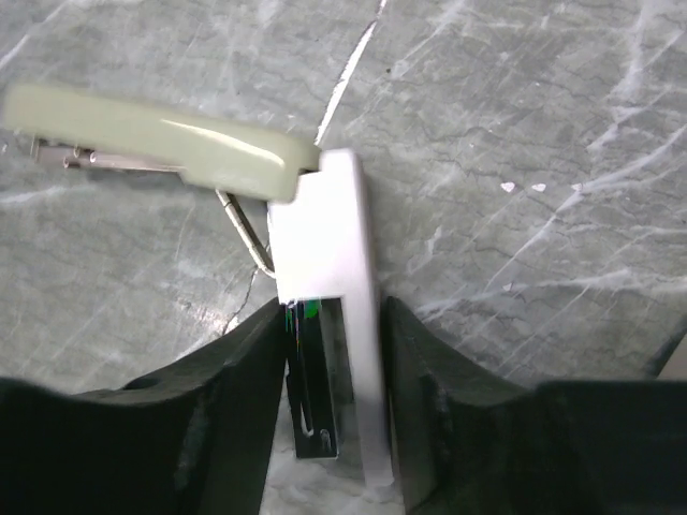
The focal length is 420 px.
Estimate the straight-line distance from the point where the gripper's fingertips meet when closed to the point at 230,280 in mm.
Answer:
41

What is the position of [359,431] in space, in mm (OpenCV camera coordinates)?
(2, 53, 126)

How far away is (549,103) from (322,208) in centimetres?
9.1

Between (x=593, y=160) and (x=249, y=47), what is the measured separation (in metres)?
0.130

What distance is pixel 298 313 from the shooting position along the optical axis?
0.416 ft

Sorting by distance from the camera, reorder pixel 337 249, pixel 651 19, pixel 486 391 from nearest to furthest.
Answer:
pixel 486 391
pixel 337 249
pixel 651 19

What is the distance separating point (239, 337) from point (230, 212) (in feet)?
0.208

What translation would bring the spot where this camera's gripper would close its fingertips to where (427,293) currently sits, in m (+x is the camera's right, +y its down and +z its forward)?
(0.033, -0.005, 0.002)

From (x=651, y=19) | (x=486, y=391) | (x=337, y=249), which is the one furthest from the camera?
(x=651, y=19)

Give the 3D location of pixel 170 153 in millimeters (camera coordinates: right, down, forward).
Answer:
(-54, -30, 124)

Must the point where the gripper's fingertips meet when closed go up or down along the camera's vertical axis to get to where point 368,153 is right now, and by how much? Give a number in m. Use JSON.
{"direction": "up", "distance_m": 0.055}

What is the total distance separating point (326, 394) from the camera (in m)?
0.126

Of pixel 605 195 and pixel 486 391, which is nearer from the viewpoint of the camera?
pixel 486 391

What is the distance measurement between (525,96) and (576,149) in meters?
0.026

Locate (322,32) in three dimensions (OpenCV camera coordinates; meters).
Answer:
(-0.010, -0.081, 0.153)

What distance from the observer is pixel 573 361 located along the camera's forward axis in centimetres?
14.8

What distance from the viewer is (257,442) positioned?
3.88 inches

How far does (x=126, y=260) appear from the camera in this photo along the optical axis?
0.159 m

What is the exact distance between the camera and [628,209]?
14.6cm

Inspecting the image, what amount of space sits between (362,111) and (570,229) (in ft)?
0.279

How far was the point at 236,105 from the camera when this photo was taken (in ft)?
0.510

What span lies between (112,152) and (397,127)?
95 millimetres

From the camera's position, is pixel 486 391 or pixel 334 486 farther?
pixel 334 486

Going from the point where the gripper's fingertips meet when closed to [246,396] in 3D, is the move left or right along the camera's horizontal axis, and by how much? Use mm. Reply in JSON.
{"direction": "left", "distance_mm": 17}

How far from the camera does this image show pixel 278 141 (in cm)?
12.1

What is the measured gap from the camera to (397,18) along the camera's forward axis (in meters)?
0.151
